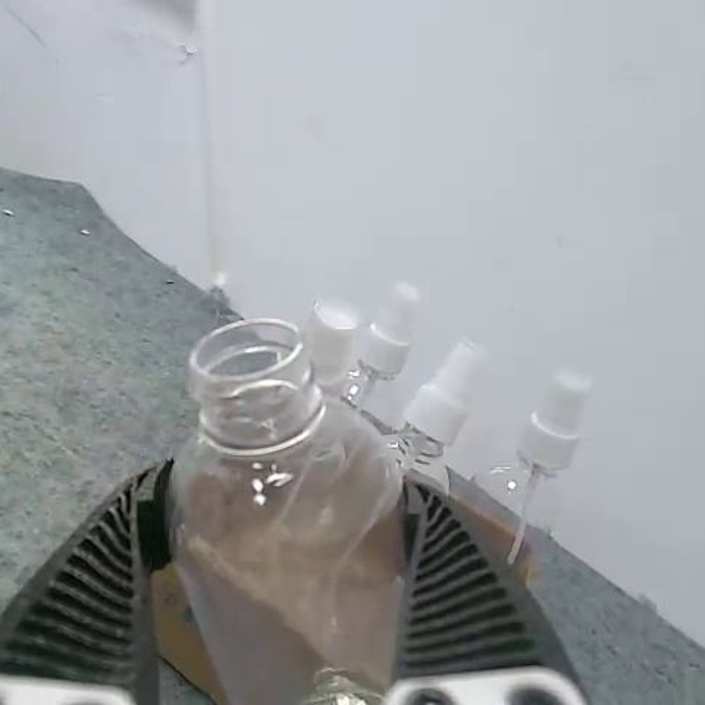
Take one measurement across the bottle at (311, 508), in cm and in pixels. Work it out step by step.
Real size ~ 4.3 cm
Endpoints: (170, 517), (399, 503)
Apparent size = sqrt((399 - 170)**2 + (517 - 503)**2) = 229 px
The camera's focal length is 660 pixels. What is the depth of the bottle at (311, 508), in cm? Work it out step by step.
Distance from the camera = focal length * real size / apparent size = 660 * 4.3 / 229 = 12.4 cm
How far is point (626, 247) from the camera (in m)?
0.483
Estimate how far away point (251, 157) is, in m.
0.654
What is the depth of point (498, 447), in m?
0.581
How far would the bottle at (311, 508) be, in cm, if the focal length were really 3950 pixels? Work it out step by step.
Distance from the camera = focal length * real size / apparent size = 3950 * 4.3 / 229 = 74.2 cm
